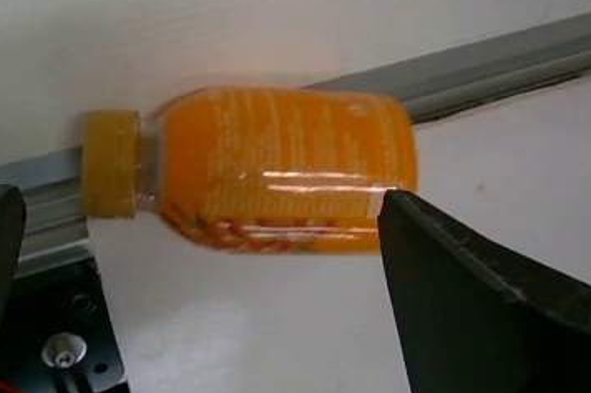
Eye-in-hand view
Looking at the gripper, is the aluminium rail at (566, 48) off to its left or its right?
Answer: Right, no doubt.
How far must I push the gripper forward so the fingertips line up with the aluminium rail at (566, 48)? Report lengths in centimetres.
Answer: 14.9 cm or so.
